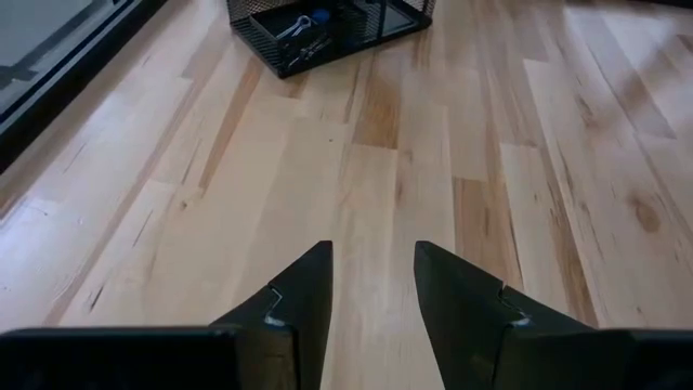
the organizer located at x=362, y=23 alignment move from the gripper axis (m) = right by 0.003, up by 0.102
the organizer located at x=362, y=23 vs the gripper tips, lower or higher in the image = higher
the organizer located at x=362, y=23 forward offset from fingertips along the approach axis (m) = 0.308
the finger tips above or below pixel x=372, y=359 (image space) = above
